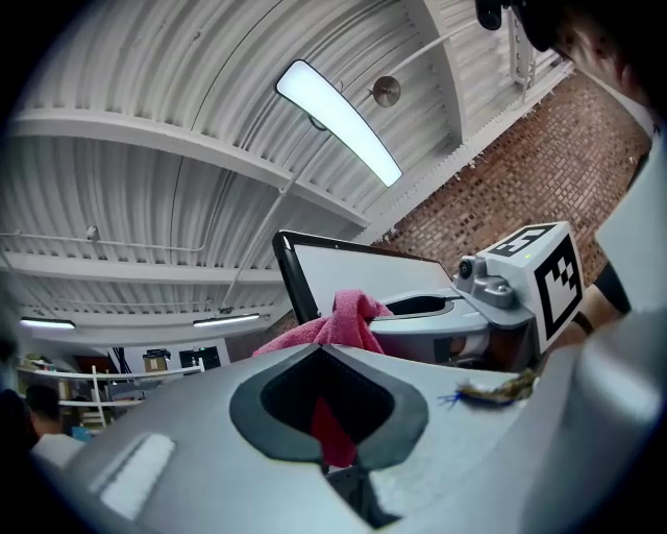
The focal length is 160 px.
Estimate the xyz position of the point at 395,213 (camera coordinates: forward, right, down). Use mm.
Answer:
(1911, 760, -660)

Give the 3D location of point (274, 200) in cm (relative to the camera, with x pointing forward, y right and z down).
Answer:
(142.1, -59.6, -62.1)

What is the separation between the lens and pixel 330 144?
115.1 cm

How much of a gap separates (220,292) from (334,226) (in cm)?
208.5

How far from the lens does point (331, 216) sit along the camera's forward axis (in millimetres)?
2004

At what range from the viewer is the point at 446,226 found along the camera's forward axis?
5.031ft

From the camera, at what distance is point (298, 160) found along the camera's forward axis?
1.168 meters

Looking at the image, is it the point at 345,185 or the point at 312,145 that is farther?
the point at 345,185

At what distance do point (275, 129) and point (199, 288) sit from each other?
227.7cm

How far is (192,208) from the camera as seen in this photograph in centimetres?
104.3

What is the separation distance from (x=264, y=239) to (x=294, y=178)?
0.971 meters

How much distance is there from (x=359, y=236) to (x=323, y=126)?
1.605m

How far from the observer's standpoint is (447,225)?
152.8 cm

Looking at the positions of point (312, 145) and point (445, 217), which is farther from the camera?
point (445, 217)

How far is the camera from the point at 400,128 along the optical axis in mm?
1189

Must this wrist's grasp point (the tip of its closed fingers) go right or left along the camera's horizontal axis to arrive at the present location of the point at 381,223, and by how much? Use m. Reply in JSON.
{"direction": "right", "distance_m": 0.598}

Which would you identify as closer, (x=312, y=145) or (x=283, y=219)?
(x=312, y=145)

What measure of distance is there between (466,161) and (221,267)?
3.303m

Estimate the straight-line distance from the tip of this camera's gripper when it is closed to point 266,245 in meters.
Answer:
2.046

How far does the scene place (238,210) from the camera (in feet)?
4.292

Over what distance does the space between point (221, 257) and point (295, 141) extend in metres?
1.550

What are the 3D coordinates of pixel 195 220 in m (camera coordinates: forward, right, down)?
(1.148, -1.294, -0.406)

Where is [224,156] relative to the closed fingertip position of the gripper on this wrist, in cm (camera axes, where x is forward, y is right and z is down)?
(67.0, -72.7, -74.9)

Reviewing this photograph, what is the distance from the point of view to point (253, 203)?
134.0 centimetres
